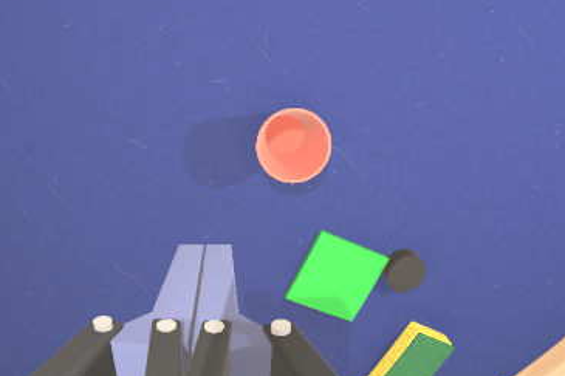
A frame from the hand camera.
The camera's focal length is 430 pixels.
### how much further does the gripper need to advance to be level with the tile at pixel [336, 275]
31.0 centimetres

### Which way should you move, and how far in each direction, so you point directly at the tile at pixel [336, 275]?
right: 13.2 centimetres, down: 17.5 centimetres

### What's the left-right separation from the fingertips to the cup?
right: 7.4 centimetres

